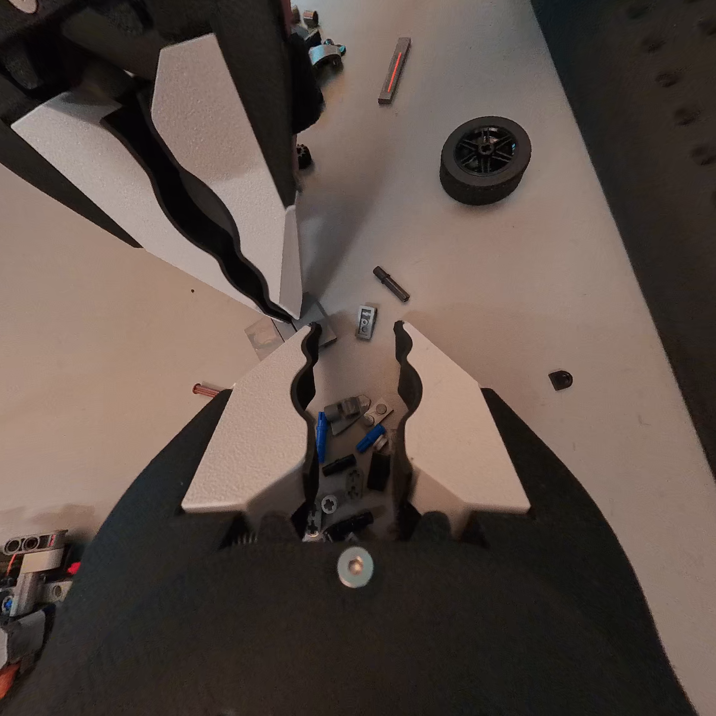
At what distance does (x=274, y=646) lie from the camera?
0.135 ft

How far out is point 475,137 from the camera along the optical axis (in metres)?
0.156

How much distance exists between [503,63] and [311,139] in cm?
12.1

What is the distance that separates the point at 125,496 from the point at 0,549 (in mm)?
188

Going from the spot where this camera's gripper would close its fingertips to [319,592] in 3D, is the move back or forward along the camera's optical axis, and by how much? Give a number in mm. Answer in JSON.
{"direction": "back", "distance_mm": 105}

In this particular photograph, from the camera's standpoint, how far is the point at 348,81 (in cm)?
19.5

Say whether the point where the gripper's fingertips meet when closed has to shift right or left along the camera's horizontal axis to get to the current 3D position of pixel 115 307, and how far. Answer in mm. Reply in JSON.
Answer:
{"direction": "left", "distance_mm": 152}

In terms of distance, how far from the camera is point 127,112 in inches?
3.34

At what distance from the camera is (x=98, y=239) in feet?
0.665

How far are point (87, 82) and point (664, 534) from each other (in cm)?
24.3

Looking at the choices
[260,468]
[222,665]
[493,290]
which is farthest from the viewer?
[493,290]

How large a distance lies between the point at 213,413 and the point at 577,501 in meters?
0.090

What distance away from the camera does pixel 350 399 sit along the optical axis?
0.472 ft

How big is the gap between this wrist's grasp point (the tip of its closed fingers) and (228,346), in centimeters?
7.5

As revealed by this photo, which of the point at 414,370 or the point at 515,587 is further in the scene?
the point at 414,370

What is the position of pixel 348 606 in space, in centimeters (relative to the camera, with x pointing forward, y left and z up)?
(4.5, 0.1, -3.7)

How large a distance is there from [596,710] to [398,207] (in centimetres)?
18.4

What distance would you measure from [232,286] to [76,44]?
0.072m

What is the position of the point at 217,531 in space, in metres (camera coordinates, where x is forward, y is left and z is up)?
(0.058, 0.027, -0.033)

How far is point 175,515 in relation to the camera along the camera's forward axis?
0.060m

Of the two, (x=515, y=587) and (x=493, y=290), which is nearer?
(x=515, y=587)

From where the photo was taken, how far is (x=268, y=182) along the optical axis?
3.55 inches

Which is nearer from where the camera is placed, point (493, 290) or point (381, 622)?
point (381, 622)

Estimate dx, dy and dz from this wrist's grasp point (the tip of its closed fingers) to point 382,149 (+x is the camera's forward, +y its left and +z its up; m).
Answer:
(0.027, -0.014, 0.108)

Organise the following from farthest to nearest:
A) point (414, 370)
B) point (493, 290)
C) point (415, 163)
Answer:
point (415, 163) > point (493, 290) > point (414, 370)

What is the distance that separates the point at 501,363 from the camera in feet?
0.463

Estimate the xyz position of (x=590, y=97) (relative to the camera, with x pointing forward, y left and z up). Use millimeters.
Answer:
(152, -118, 132)
